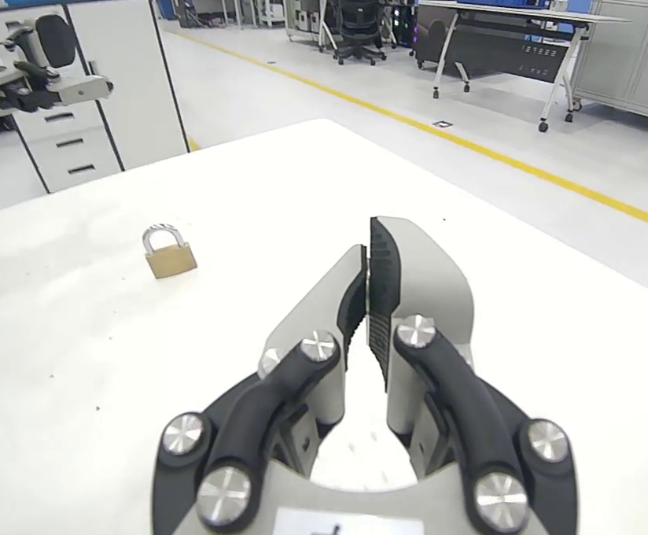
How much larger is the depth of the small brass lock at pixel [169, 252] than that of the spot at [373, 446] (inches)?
The offset in depth of the small brass lock at pixel [169, 252] relative to the spot at [373, 446] is 6.0 in.
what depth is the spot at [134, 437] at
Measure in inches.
In this image, the depth of the spot at [134, 437] is roughly 11.5 in.
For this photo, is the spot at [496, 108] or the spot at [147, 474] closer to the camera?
Of the spot at [496, 108] and the spot at [147, 474], the lower depth value goes to the spot at [147, 474].
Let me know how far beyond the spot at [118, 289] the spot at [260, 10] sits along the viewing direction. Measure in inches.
The distance from the camera to the spot at [260, 10] minus the distance to the spot at [118, 289] comes out to 201.4 in.
